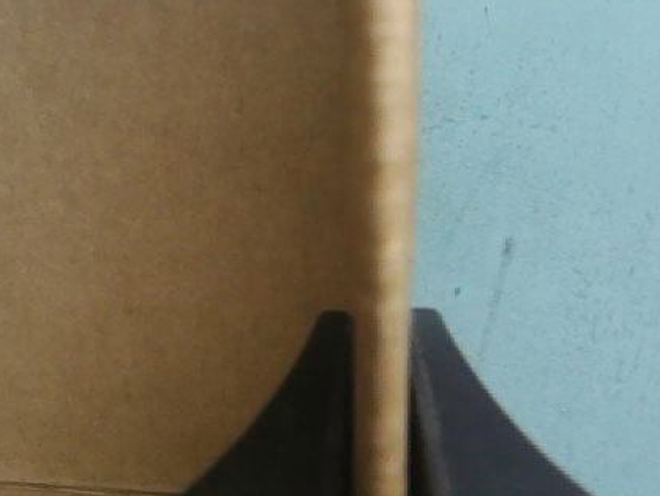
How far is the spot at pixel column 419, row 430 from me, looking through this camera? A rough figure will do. About 3 inches.
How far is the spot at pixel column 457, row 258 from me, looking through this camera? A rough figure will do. About 17 inches.
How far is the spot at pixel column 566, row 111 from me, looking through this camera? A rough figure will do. About 17 inches.
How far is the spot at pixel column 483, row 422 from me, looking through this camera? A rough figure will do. About 3 inches.
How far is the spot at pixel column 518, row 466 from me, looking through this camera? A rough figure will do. About 3 inches.
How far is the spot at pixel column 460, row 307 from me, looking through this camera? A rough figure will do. About 16 inches.
